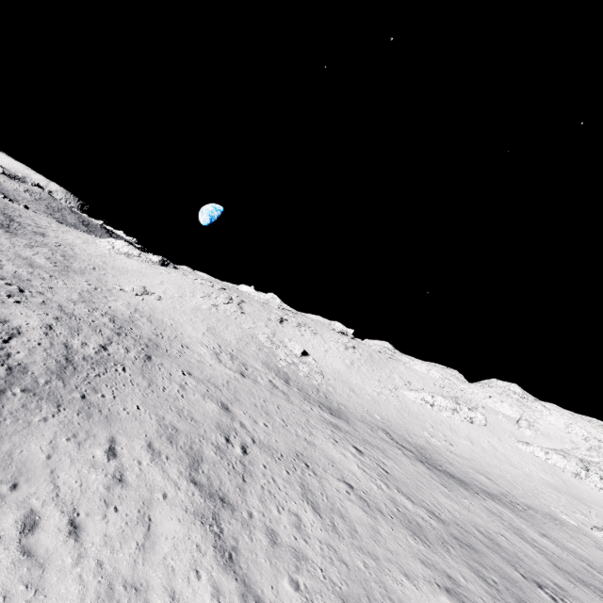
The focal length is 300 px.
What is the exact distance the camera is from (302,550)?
10.9 metres

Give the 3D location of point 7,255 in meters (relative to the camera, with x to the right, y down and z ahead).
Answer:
(-28.17, -4.37, 28.84)

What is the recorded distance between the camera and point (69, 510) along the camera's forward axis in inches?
336

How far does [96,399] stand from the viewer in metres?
13.6

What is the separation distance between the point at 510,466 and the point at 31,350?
1822 inches

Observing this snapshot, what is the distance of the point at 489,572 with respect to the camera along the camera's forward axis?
14.0 metres

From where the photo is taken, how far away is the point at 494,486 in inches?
1147

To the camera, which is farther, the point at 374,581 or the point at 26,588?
the point at 374,581

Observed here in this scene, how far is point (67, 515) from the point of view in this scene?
8375 mm

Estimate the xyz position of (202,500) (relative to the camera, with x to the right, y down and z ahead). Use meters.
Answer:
(-3.64, 7.30, 11.05)

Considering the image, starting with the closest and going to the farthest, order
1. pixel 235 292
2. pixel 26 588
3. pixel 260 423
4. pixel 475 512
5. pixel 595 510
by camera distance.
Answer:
pixel 26 588 < pixel 260 423 < pixel 475 512 < pixel 595 510 < pixel 235 292

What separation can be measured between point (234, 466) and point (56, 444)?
22.4 ft

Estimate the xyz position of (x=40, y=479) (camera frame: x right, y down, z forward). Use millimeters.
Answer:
(-7763, 5292, 8984)

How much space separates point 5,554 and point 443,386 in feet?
185

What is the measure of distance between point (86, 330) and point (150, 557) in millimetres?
16471

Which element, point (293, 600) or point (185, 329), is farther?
point (185, 329)

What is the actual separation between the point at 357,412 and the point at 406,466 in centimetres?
1022

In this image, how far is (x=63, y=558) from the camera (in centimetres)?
740

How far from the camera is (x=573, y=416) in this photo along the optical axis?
5412 centimetres

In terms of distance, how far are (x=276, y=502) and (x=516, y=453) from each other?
133 ft

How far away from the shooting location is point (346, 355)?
49.1 m

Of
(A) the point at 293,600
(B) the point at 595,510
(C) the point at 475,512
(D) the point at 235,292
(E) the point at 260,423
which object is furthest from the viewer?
(D) the point at 235,292

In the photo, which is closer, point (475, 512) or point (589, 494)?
point (475, 512)
